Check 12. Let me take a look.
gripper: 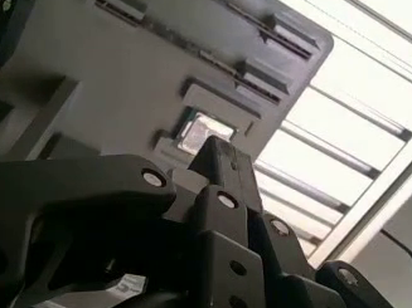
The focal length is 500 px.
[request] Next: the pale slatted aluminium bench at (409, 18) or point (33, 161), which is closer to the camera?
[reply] point (33, 161)
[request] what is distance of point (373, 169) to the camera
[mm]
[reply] about 399 mm
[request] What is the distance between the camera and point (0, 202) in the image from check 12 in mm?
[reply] about 81 mm
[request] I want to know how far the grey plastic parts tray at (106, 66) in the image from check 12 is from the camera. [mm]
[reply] about 351 mm
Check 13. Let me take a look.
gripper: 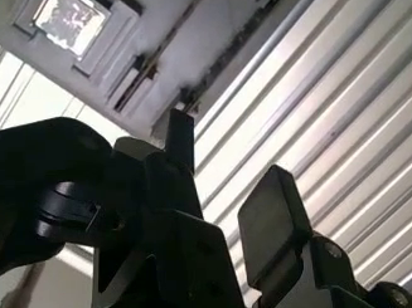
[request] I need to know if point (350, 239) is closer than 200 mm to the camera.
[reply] no
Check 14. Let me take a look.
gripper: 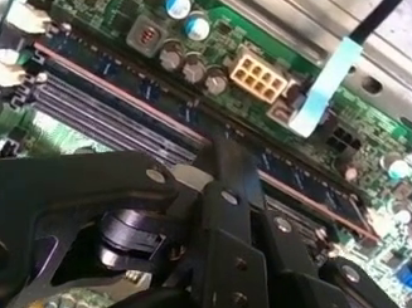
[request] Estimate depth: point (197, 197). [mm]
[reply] about 122 mm
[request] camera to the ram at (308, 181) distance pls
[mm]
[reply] about 183 mm
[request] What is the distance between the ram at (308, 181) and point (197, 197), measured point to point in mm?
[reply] about 73 mm
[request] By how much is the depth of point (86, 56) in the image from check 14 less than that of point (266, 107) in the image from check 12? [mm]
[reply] 205 mm
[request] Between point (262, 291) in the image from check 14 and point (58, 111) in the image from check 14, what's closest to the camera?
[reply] point (262, 291) in the image from check 14
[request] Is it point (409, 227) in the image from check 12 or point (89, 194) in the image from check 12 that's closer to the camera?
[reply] point (89, 194) in the image from check 12
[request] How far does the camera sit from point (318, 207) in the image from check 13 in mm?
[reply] about 383 mm
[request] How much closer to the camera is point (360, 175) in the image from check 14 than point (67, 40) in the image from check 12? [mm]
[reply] 136 mm
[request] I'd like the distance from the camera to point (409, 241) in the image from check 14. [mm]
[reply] about 222 mm
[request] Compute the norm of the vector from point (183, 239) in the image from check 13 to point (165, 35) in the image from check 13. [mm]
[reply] about 251 mm
